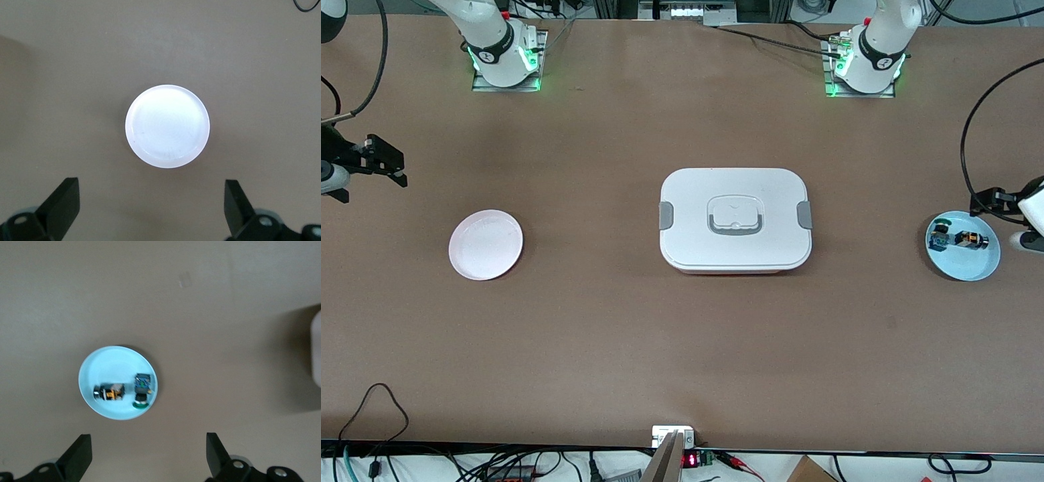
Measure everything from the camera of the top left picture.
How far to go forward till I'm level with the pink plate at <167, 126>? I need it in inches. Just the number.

15.4

